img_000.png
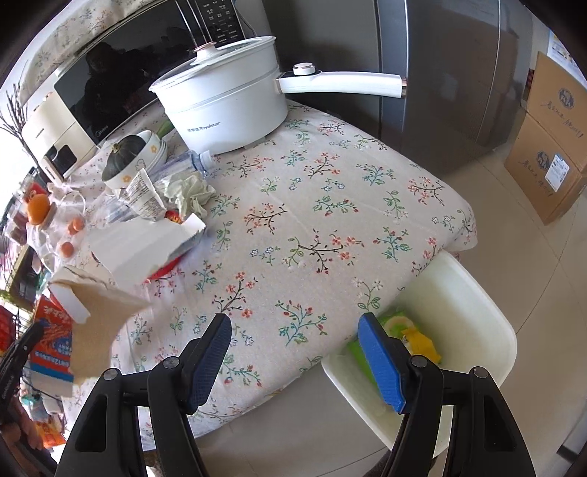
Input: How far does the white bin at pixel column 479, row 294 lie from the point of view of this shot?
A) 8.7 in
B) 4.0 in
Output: A) 8.7 in
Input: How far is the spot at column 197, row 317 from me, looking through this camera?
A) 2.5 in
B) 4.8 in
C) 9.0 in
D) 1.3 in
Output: C) 9.0 in
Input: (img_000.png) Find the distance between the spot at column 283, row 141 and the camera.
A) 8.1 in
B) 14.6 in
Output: B) 14.6 in
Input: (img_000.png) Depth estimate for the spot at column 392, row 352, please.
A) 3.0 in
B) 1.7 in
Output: A) 3.0 in
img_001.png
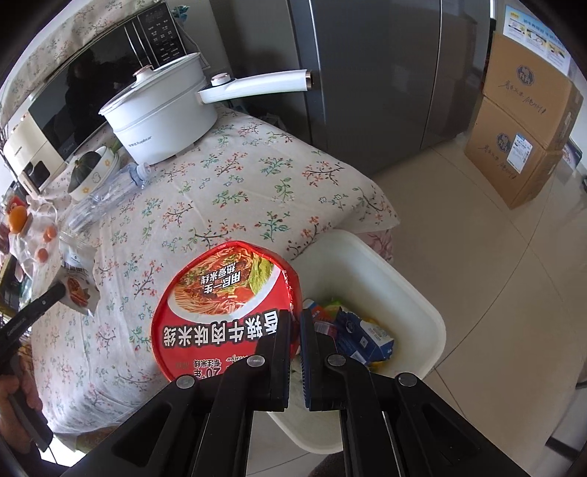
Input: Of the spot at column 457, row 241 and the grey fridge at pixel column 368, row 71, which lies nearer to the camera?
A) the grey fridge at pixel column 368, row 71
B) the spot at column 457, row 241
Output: A) the grey fridge at pixel column 368, row 71
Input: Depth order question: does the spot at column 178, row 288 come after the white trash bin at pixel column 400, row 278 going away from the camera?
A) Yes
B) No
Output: B) No
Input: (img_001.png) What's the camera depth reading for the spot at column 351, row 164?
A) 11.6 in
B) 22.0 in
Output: B) 22.0 in
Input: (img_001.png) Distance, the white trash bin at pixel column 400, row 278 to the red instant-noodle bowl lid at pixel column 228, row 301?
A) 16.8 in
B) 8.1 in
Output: B) 8.1 in
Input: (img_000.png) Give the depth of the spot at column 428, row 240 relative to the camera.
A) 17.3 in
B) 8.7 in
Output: B) 8.7 in
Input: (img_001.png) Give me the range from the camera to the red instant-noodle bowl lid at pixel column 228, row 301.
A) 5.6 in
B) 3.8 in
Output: A) 5.6 in
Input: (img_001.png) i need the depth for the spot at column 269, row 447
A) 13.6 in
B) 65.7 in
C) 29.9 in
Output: A) 13.6 in
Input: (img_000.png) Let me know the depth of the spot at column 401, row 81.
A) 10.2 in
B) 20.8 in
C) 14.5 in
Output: A) 10.2 in
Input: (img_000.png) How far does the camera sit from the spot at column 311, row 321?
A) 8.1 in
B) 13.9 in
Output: A) 8.1 in
